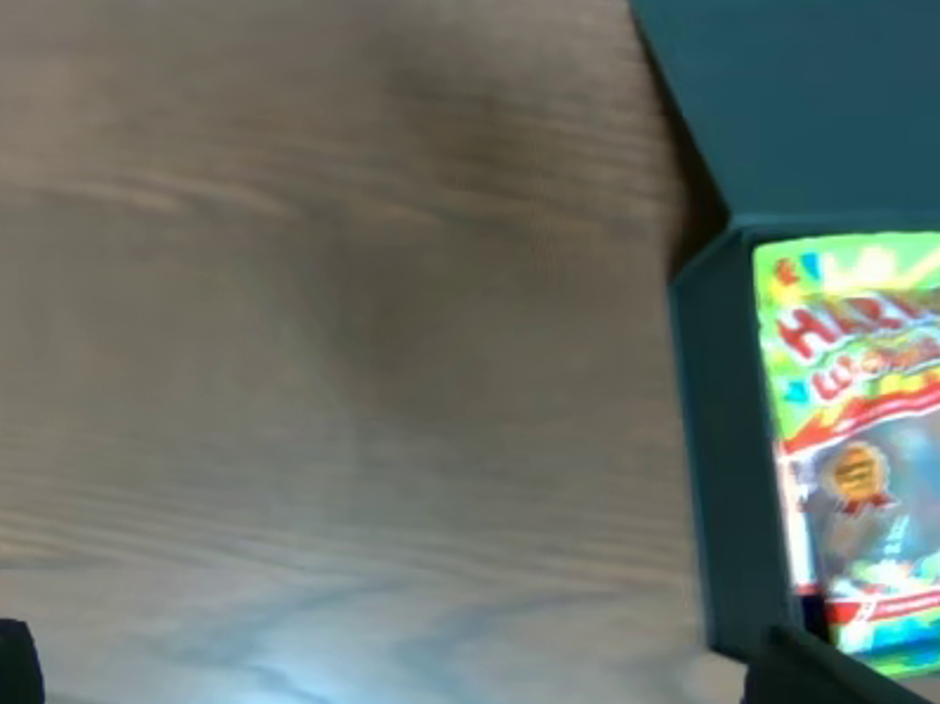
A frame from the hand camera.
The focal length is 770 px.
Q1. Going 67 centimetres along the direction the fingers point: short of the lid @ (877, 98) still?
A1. No

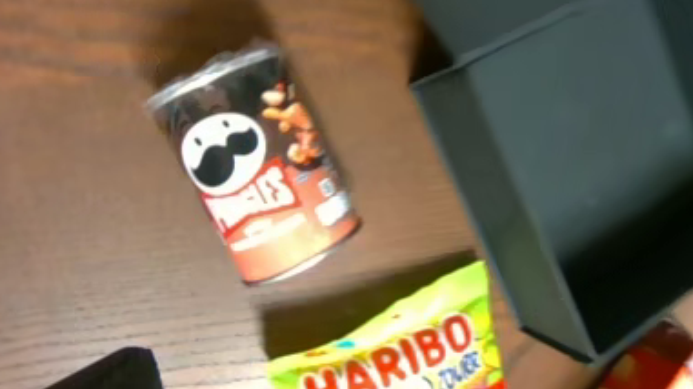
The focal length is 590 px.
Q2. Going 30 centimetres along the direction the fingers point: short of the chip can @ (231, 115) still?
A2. No

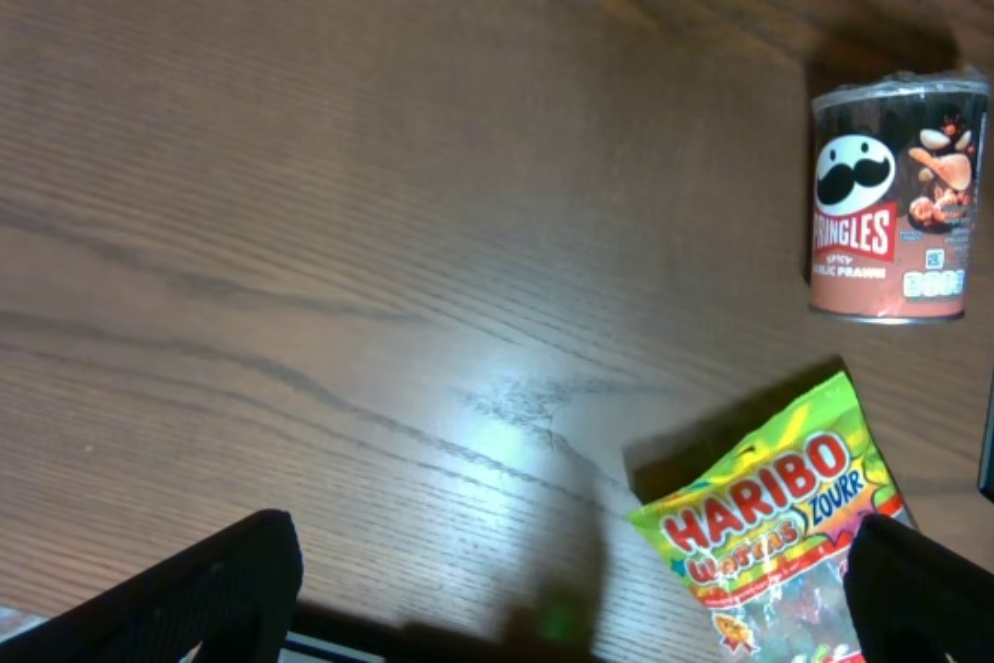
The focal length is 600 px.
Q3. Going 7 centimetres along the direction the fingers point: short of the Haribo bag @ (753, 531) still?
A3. Yes

